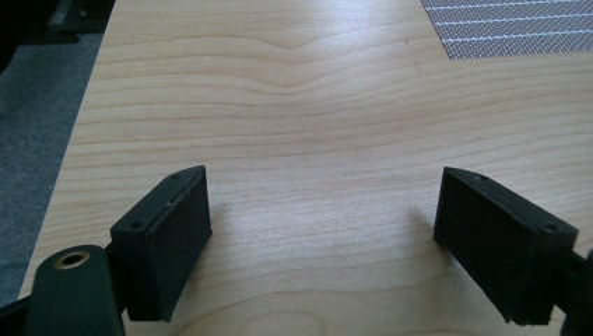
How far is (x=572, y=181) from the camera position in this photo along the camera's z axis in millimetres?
113

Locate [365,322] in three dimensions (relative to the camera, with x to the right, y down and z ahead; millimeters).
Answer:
(21, 47, 91)

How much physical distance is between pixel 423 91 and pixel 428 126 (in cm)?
1.9

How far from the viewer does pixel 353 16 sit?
159 millimetres

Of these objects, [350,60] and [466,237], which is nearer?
[466,237]

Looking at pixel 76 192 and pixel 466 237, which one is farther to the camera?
pixel 76 192

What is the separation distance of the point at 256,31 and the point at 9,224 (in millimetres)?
828

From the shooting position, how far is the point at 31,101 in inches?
32.74

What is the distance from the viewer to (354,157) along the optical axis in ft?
0.39

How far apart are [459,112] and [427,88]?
0.68 inches

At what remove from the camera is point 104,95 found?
0.437 ft

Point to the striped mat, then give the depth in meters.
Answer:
[511, 27], 0.155 meters

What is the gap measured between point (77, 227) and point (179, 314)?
0.160 feet

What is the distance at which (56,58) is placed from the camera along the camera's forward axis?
35.77 inches

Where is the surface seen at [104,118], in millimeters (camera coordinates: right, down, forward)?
(-81, -21, 128)

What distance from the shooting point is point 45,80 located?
868 millimetres

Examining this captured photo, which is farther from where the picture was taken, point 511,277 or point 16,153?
point 16,153

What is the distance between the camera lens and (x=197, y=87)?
0.14 meters
